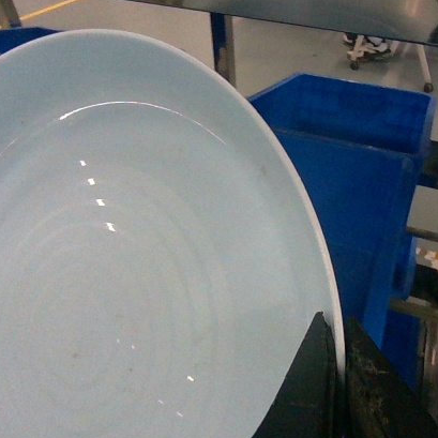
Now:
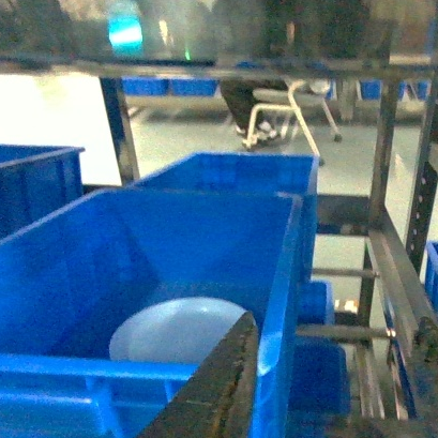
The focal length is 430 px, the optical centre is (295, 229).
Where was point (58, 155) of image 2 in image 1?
hidden
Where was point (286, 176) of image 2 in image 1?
[395, 112]
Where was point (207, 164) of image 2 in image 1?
[308, 88]
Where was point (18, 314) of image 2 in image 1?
hidden
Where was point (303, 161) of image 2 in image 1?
[417, 98]
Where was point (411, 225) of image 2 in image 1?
out of view
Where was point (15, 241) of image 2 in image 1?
hidden
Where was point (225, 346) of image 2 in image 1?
on the gripper
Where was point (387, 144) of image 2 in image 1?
out of view
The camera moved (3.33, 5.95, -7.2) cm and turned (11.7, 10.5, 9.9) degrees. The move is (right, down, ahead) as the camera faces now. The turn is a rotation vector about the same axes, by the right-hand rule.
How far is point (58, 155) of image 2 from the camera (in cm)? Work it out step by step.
Match in image 1: hidden, so can't triangulate
Depth by eye ~ 104.5 cm
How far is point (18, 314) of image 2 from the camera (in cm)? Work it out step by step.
Match in image 1: hidden, so can't triangulate
Depth by eye ~ 48.7 cm
